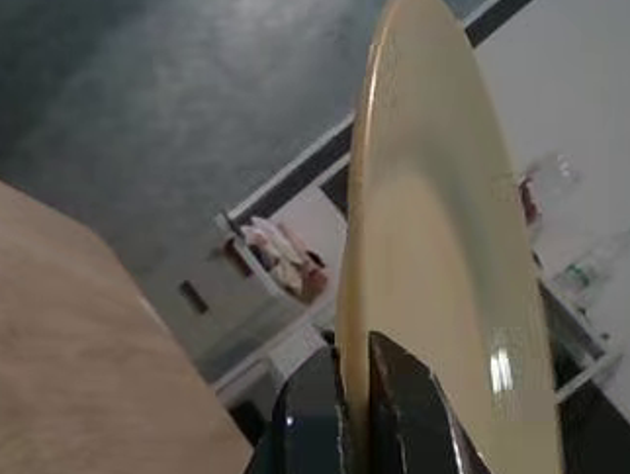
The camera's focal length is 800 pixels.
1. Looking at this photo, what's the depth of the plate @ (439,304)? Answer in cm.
19.6 centimetres
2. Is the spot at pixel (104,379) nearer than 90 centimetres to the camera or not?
yep
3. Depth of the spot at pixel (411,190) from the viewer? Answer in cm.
18.6 centimetres
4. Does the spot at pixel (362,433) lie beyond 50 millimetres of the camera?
yep
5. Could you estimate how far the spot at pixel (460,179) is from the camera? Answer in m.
0.213 metres
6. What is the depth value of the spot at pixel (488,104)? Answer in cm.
22.1 centimetres
